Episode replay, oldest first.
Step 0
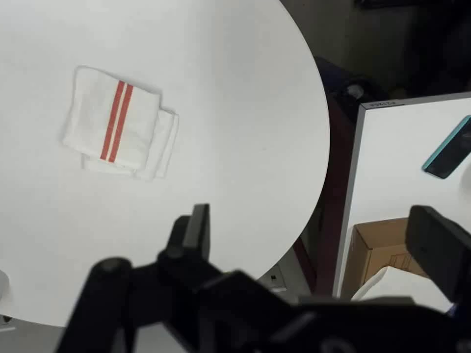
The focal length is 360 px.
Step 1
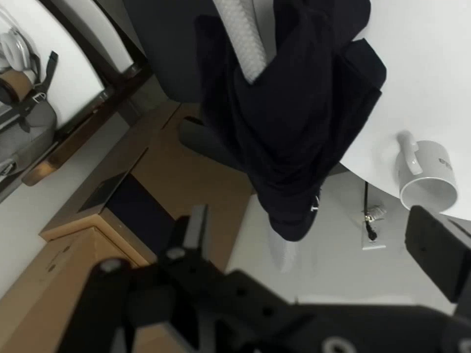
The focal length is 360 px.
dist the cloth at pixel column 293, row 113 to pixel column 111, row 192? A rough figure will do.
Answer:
approx. 947 millimeters
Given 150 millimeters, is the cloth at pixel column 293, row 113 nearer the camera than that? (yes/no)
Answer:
no
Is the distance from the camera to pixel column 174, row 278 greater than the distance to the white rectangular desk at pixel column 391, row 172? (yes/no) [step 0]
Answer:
no
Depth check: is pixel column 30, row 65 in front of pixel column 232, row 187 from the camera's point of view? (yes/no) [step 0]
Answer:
yes
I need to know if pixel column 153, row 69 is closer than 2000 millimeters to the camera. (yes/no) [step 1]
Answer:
yes
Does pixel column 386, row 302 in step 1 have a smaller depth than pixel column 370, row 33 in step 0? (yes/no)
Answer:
yes
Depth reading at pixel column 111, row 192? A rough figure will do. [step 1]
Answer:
approx. 1110 millimeters
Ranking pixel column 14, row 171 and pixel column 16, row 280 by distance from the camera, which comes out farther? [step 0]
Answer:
pixel column 16, row 280
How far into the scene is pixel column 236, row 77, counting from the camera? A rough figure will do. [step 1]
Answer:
approx. 281 millimeters
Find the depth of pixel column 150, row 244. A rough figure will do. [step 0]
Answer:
approx. 791 millimeters
